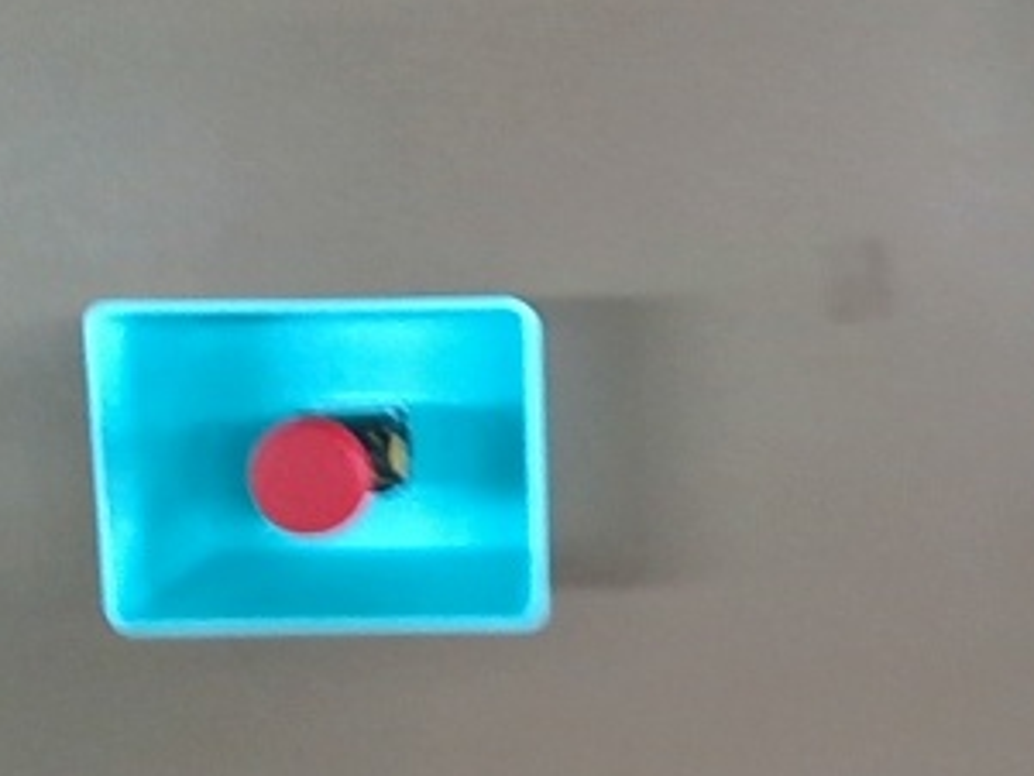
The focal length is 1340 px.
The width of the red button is 3.8 centimeters.
